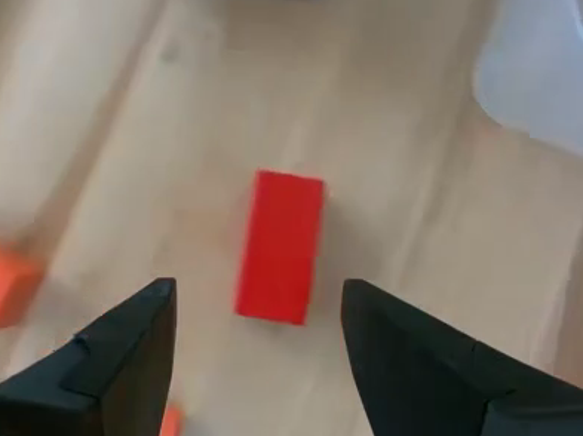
In real life, the red block located at (275,282) is about 6.0 cm long.
To grasp the red block located at (275,282), the gripper must open about 2.8 cm.
In this image, the depth of the red block located at (275,282) is roughly 19.6 cm.
